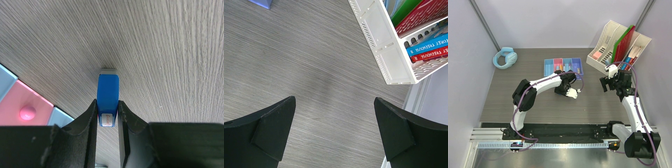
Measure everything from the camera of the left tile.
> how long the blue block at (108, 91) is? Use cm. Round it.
~6 cm
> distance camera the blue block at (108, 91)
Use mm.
~128 mm
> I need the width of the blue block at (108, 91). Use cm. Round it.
~2 cm
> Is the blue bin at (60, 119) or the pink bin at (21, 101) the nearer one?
The pink bin
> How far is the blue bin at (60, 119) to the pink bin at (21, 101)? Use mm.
~73 mm
